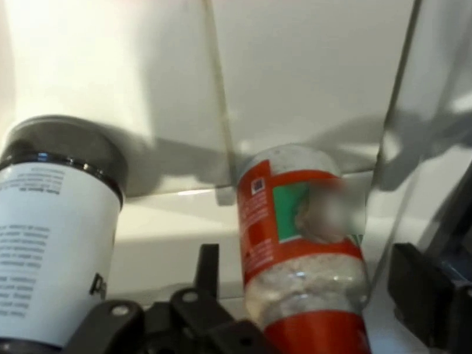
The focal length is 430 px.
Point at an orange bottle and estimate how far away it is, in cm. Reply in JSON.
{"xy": [299, 264], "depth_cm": 13.7}
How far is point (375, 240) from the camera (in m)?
0.238
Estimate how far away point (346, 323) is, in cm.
12.9
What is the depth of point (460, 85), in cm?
15.6
